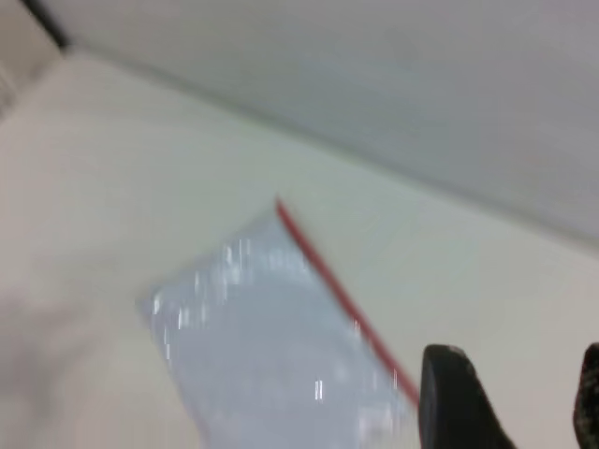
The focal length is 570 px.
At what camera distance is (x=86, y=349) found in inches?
22.81

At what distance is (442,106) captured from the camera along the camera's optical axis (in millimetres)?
513

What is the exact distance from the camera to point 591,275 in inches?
21.17

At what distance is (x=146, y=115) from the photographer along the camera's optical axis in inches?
28.91

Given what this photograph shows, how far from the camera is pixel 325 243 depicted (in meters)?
0.598

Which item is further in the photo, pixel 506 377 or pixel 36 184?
pixel 36 184

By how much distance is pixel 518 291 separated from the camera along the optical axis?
0.540 m

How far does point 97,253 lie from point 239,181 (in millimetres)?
177

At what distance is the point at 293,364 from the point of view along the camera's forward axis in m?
0.527

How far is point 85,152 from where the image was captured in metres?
0.718

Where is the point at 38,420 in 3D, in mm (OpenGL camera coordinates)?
(-243, -182, -547)

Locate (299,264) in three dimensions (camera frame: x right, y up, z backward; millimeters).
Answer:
(5, -36, -577)

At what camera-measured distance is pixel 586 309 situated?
52.2 centimetres

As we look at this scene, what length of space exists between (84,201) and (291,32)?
1.046ft

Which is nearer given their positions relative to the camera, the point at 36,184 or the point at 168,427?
the point at 168,427

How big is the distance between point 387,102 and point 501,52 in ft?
0.479

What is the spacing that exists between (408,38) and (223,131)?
299mm

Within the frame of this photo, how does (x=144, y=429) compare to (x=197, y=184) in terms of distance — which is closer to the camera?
(x=144, y=429)

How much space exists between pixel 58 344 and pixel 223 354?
0.179 m

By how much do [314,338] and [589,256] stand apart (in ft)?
0.895

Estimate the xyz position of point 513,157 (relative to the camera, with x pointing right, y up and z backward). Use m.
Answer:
(0.198, 0.065, -0.520)
